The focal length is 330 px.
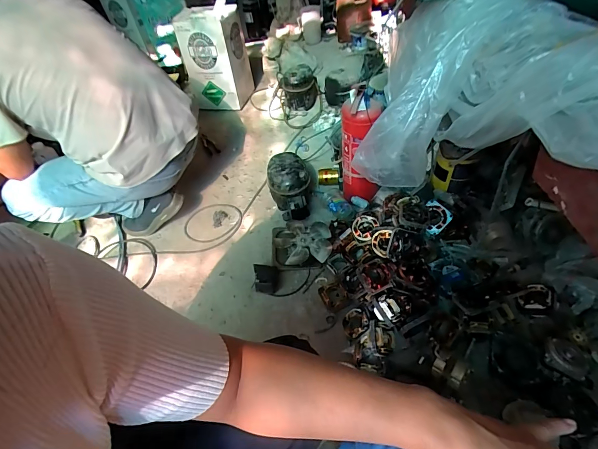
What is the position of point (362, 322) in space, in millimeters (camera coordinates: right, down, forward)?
(165, 255, 872)

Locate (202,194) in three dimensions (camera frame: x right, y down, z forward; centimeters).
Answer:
(-39.1, -12.0, 135.9)

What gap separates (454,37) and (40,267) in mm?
594

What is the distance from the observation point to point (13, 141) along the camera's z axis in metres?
0.926

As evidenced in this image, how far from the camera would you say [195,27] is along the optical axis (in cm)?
136.2

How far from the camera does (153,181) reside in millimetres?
994

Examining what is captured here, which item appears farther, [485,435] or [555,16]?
[555,16]

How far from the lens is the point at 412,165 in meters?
0.623

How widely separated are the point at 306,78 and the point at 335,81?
0.450ft

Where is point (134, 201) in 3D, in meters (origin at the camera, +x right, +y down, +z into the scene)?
(-0.536, -0.075, 1.087)

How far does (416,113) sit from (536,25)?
0.605 ft

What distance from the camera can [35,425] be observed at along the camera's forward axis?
0.174 m

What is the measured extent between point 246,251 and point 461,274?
0.651 meters

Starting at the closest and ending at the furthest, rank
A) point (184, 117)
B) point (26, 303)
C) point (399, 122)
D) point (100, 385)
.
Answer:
point (26, 303) < point (100, 385) < point (399, 122) < point (184, 117)

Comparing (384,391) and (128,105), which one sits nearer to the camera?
(384,391)

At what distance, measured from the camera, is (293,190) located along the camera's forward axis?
1.116 meters

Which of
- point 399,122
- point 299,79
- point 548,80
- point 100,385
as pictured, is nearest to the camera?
point 100,385

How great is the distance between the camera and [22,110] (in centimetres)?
90.7

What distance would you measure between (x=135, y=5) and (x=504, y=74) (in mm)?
2072

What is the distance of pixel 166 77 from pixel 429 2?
0.744 metres

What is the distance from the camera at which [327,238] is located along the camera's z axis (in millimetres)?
1042

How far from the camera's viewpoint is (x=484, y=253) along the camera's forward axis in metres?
1.030

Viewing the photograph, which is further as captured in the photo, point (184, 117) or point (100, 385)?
point (184, 117)
